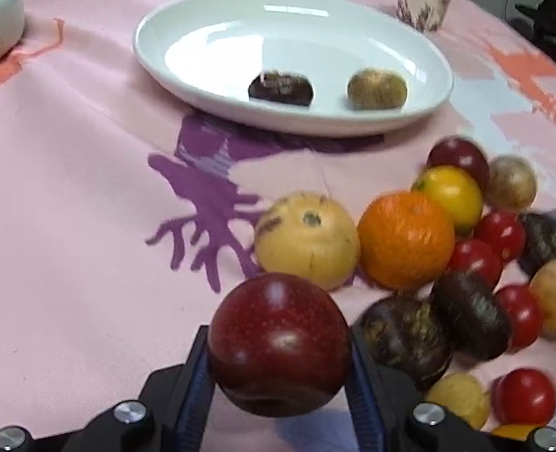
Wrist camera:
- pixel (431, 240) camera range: 7 in
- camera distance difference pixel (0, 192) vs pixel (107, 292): 1 in
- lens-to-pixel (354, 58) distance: 14 in
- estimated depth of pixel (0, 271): 7 in
